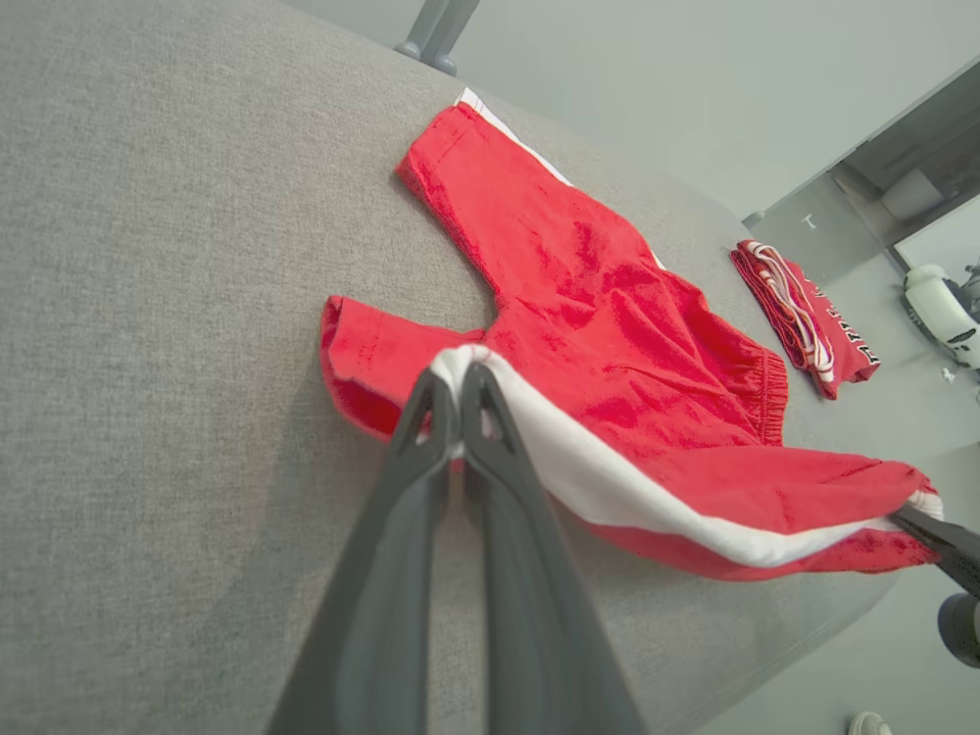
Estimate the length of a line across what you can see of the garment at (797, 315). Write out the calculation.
Real size: about 19.9 cm
Endpoints: (738, 244), (853, 381)
Apparent size = sqrt((853 - 738)^2 + (381 - 244)^2) = 179 px
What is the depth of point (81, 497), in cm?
14.8
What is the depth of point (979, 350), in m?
2.480
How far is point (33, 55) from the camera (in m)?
0.207
